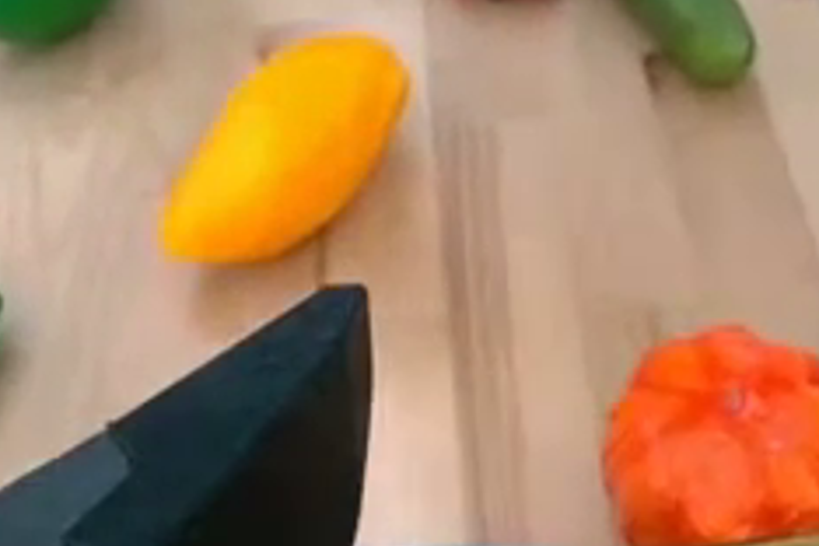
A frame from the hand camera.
The estimated width of the orange-yellow oval fruit is 6 centimeters.
The distance from the camera to the orange-yellow oval fruit is 41 centimeters.
The longest visible dimension of the orange-yellow oval fruit is 10 centimeters.
